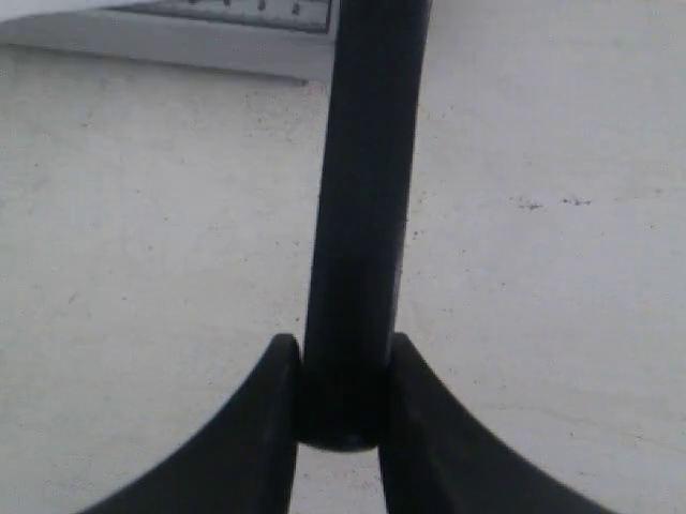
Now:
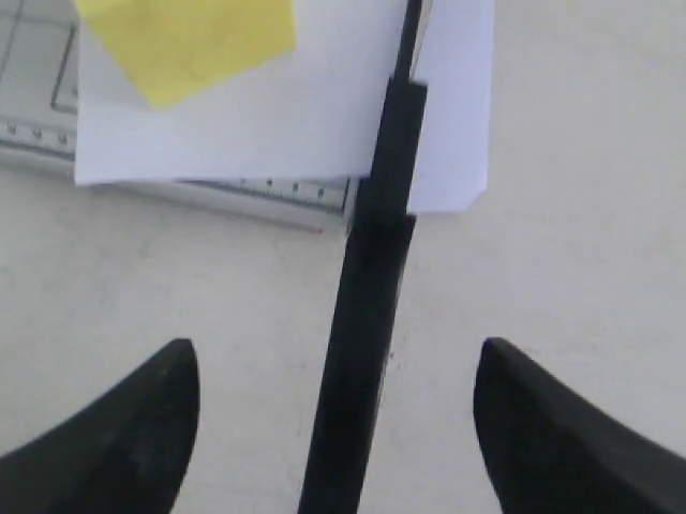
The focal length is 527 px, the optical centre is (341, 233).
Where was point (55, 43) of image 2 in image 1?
out of view
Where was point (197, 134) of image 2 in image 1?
out of view
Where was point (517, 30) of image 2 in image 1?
out of view
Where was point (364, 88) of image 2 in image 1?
out of view
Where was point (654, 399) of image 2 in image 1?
out of view
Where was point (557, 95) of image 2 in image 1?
out of view
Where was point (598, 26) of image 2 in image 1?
out of view
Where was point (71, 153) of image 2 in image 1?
out of view
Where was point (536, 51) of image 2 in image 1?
out of view
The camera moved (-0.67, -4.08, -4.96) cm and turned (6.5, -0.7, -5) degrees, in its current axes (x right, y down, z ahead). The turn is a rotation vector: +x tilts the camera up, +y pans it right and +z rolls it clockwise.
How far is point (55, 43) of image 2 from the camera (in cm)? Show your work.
Same point in image 1: out of view, so can't triangulate
Depth ≈ 20.9 cm
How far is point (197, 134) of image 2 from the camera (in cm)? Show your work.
Same point in image 1: out of view, so can't triangulate
Depth ≈ 20.4 cm
